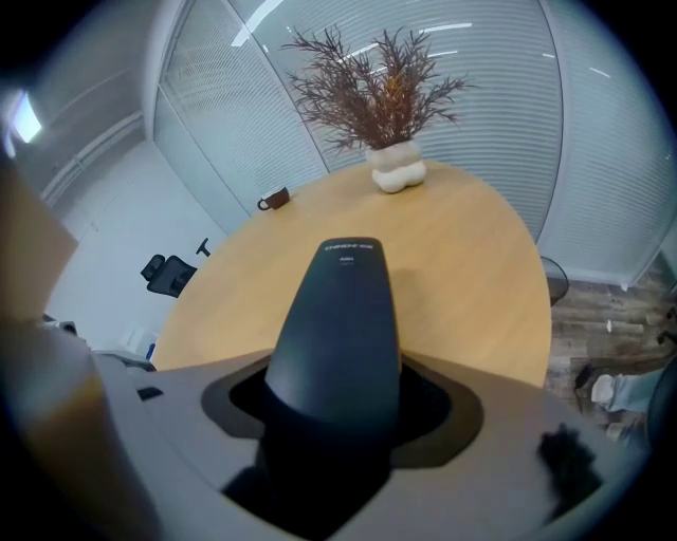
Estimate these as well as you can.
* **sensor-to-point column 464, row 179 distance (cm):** 22
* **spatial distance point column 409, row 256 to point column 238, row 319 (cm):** 24
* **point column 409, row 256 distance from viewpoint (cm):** 16
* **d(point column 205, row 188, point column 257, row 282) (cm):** 193
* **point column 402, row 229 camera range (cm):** 19
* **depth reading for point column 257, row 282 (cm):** 25
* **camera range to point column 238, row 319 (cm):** 20
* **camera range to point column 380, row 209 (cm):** 25
